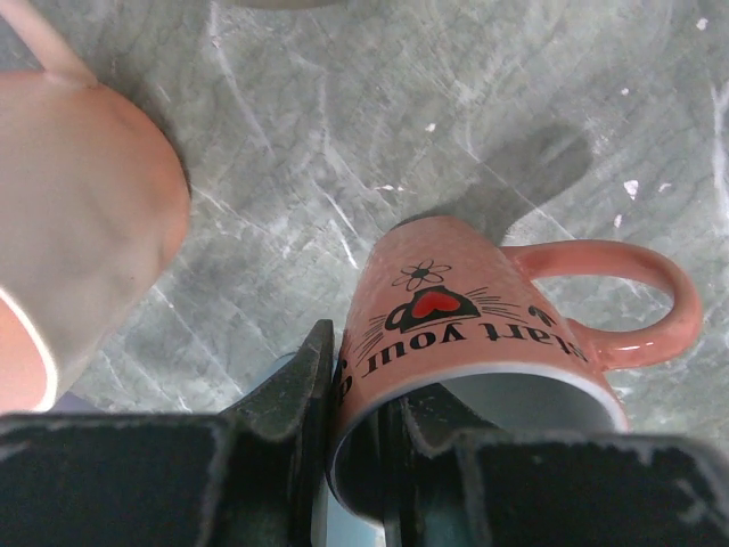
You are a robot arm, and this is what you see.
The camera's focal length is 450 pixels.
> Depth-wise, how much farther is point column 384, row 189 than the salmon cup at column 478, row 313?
2.8 inches
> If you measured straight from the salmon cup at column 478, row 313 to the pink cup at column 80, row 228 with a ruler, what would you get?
4.1 inches
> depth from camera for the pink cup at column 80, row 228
4.7 inches
